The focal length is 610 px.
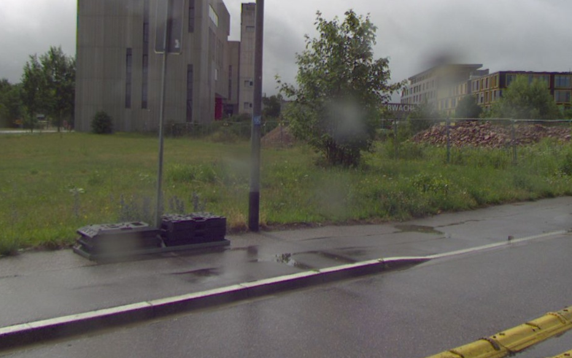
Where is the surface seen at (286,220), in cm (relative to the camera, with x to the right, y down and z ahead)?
(-1, 60, 932)

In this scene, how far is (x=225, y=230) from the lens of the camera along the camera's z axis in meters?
7.65

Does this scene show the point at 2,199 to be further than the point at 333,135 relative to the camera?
No

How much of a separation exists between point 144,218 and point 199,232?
76 cm

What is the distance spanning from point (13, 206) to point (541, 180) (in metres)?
14.2

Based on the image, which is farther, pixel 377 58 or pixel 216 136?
pixel 216 136

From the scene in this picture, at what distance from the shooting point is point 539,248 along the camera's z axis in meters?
8.57

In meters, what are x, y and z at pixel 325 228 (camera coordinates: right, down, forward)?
(0.59, 0.71, 9.30)

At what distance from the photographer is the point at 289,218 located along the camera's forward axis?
30.7 ft

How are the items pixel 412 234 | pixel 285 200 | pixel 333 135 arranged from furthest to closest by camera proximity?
pixel 333 135 > pixel 285 200 > pixel 412 234

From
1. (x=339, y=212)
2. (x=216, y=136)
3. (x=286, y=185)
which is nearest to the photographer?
(x=339, y=212)

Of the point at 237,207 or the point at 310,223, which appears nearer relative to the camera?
the point at 310,223

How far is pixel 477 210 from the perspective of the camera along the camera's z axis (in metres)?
12.2

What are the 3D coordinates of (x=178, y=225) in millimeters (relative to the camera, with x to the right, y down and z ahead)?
(-1266, 520, 7175)

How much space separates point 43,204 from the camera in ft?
33.0

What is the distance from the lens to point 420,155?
27.3m

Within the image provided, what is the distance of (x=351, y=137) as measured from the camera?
19.7 m

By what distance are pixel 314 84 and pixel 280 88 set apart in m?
1.16

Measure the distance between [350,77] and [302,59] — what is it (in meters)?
2.02

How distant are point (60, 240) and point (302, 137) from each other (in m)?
13.5

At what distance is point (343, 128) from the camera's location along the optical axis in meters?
20.0

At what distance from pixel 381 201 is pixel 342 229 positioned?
7.38ft

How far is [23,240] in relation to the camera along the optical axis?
269 inches
